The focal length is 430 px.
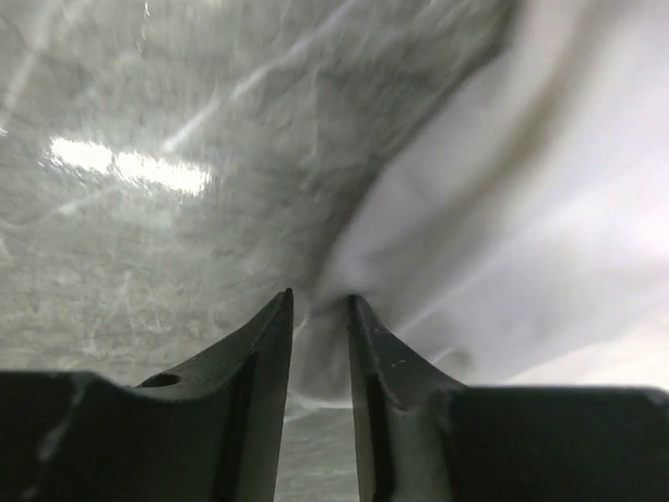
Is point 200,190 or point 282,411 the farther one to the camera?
point 200,190

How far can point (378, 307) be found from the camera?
0.18m

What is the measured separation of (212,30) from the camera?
12.9cm

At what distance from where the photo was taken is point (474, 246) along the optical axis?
0.533 ft

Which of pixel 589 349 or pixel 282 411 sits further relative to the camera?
pixel 589 349

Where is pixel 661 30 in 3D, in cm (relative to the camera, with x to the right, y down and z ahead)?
(10.5, -7.1, 13.5)

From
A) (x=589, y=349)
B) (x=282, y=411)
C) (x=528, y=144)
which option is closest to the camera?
(x=282, y=411)

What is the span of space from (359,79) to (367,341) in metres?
0.09

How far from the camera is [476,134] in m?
0.15

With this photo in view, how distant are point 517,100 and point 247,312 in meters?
0.13

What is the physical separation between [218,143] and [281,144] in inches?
0.83

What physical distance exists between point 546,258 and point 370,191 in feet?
0.25

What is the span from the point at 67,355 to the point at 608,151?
226 millimetres

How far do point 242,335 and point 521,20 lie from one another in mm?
132

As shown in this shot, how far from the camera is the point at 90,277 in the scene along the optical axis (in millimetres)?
162

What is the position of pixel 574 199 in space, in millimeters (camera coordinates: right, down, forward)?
(91, -20, 160)

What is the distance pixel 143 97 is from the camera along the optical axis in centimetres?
13.6

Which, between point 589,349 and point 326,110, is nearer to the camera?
point 326,110

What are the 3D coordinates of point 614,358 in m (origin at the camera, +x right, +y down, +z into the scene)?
(0.141, 0.054, 0.211)

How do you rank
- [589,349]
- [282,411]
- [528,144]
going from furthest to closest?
[589,349] > [528,144] > [282,411]

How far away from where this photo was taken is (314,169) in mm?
154

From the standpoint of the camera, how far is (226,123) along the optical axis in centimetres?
14.3

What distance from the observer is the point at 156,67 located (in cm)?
13.2
